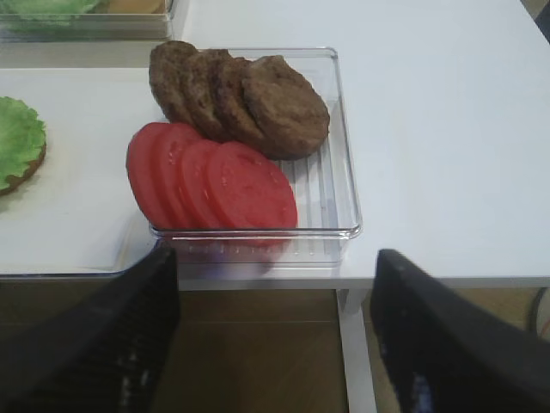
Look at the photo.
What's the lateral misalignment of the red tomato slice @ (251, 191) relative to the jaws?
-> 0.7 in left
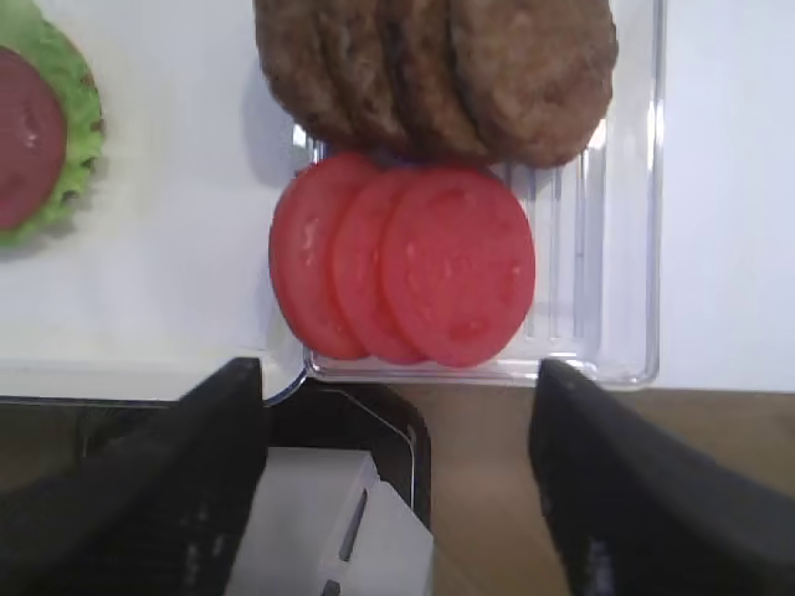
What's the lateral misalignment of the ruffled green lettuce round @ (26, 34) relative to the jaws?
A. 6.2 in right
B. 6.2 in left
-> B
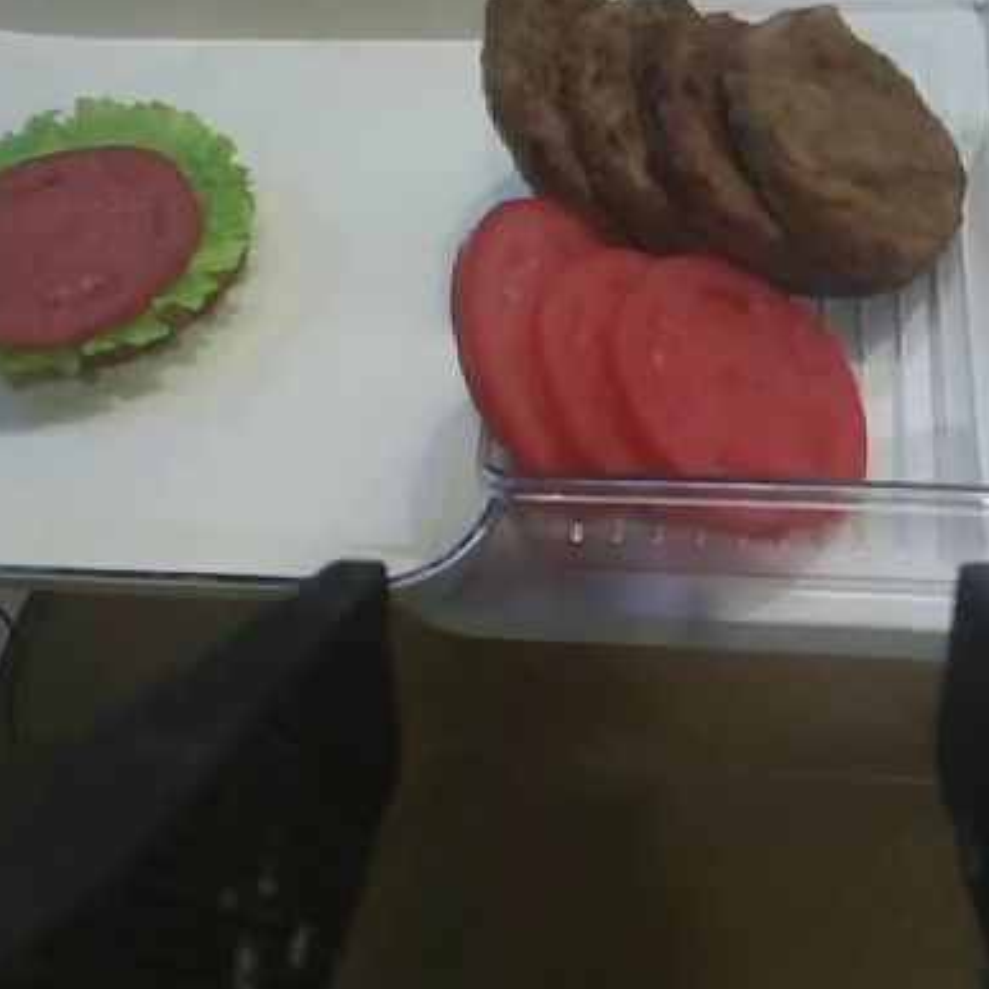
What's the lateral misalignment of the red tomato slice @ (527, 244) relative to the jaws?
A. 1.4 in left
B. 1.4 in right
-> A
